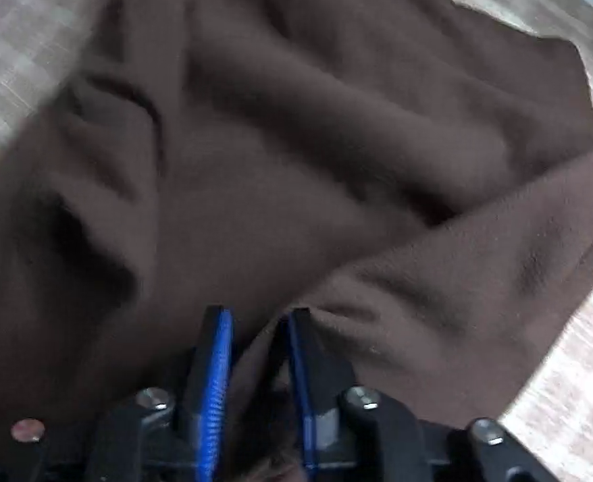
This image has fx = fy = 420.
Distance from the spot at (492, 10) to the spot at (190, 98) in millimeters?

about 257 mm

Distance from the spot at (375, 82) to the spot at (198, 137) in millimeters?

about 98 mm

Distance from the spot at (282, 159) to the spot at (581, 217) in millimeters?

about 156 mm

